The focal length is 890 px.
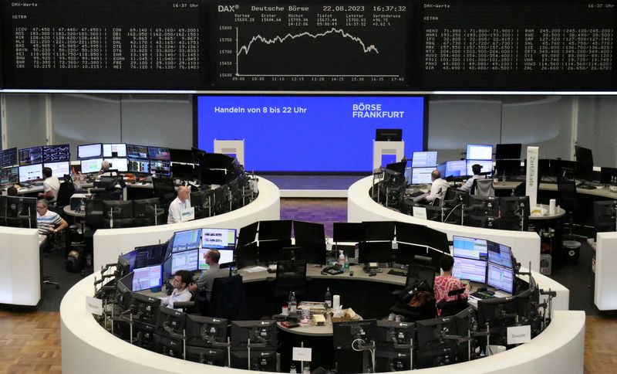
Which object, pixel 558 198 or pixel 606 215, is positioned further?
pixel 558 198

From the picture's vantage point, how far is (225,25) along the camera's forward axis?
16219mm

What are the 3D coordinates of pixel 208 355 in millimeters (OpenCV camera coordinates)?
(-778, 1307, 6930)

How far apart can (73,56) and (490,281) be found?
33.4ft

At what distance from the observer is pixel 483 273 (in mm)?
9062

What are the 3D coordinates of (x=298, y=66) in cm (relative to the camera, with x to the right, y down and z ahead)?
(-19, -222, 1639)

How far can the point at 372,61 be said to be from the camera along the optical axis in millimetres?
16344

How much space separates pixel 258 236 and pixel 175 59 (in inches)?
289

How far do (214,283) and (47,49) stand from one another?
9.56 metres

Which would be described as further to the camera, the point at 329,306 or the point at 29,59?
the point at 29,59

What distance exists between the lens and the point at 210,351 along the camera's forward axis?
6922 mm

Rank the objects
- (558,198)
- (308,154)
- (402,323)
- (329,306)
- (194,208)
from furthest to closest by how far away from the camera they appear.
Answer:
1. (308,154)
2. (558,198)
3. (194,208)
4. (329,306)
5. (402,323)

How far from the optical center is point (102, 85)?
1642 cm

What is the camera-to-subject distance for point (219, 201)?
484 inches

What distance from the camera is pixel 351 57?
53.6ft

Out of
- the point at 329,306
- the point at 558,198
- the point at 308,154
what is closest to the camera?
the point at 329,306

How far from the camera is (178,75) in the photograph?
53.6ft

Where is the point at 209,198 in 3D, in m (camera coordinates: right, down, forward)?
(-1.35, 0.15, 12.08)

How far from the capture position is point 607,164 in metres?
17.2

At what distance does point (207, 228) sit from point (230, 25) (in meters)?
7.28

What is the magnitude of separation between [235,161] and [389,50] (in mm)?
4099

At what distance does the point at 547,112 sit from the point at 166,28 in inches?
294
